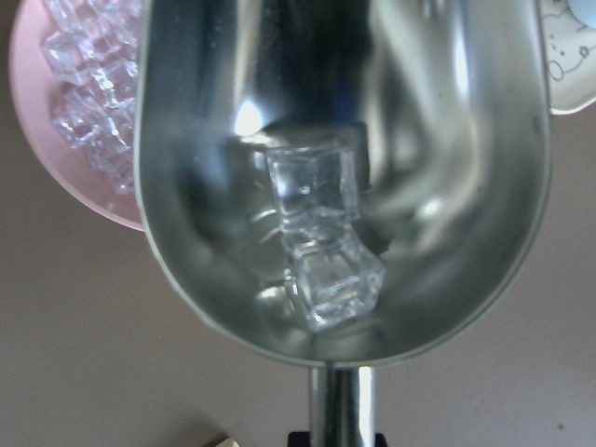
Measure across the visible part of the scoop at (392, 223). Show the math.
Real size ≈ 15.1 cm
Opposite edges: (143, 223), (538, 223)
Size in pixels = 538 - 143 = 395 px
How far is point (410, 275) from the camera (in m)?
0.168
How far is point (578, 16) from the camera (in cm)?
36.0
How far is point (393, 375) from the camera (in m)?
0.338
